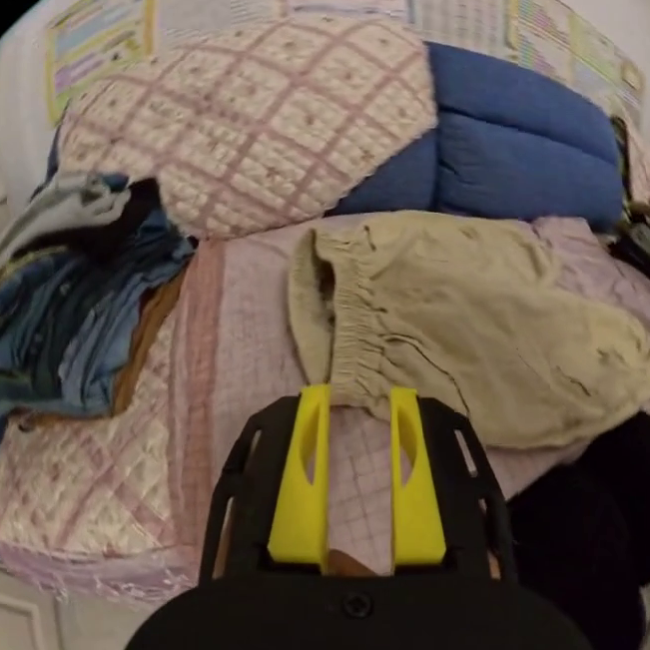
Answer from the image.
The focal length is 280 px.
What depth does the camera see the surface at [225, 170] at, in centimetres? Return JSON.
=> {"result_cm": 95.9}
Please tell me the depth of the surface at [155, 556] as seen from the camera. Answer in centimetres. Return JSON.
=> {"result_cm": 32.7}
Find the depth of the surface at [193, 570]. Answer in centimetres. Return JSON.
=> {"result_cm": 32.2}
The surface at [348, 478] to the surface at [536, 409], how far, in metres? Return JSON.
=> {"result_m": 0.443}
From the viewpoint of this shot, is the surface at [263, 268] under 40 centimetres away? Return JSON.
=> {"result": false}
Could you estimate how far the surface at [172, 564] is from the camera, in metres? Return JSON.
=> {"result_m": 0.324}
